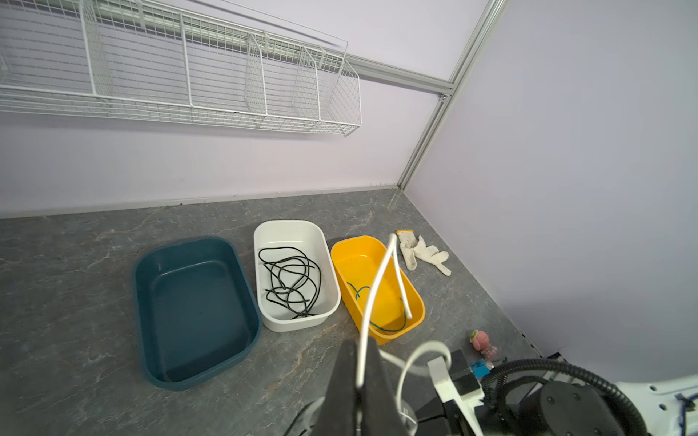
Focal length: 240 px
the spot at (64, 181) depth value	20.1 in
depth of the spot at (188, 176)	24.7 in
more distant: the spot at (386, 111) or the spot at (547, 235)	The spot at (386, 111)
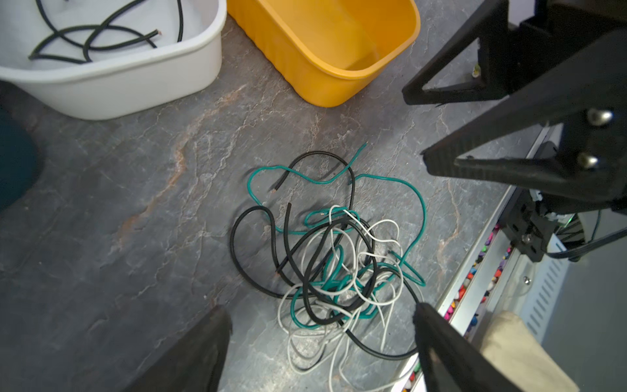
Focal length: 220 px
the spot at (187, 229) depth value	7.4 in
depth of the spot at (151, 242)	7.0 in
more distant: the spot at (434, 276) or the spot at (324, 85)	The spot at (434, 276)
